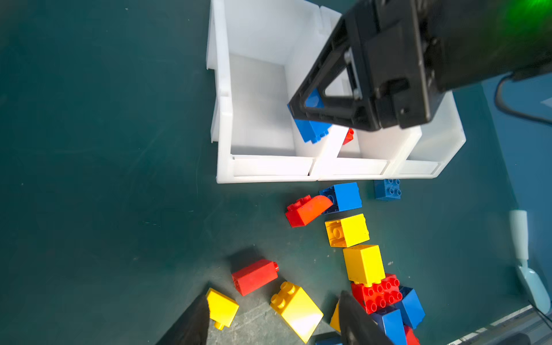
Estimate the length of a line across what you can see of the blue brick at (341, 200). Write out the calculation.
True span ≈ 3.1 cm
Edges: (338, 184), (343, 210)
Apparent span = √((343 - 338)² + (210 - 184)²) = 26 px
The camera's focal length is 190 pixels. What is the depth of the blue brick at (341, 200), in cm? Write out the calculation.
Depth = focal length · true span / apparent span = 190 · 3.1 / 26 = 22.7 cm
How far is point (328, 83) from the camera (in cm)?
14.2
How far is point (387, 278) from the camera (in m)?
0.26
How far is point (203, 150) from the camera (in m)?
0.21
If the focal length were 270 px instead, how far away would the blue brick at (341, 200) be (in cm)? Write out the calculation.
Depth = focal length · true span / apparent span = 270 · 3.1 / 26 = 32.2 cm
